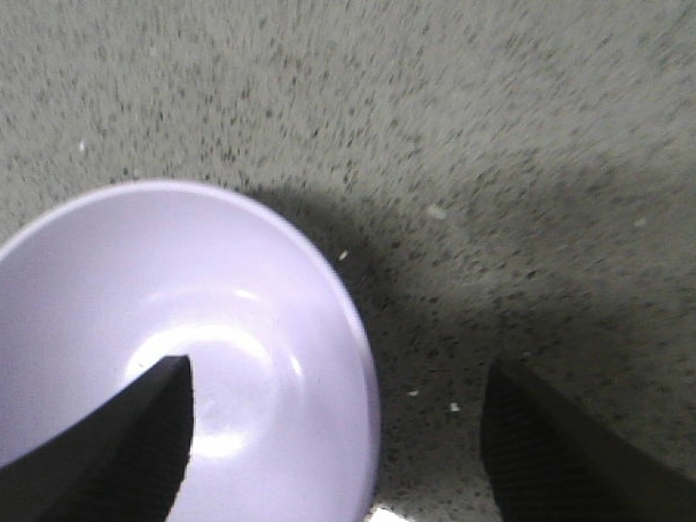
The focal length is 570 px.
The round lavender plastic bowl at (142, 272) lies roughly 10.1 centimetres from the fingertips.
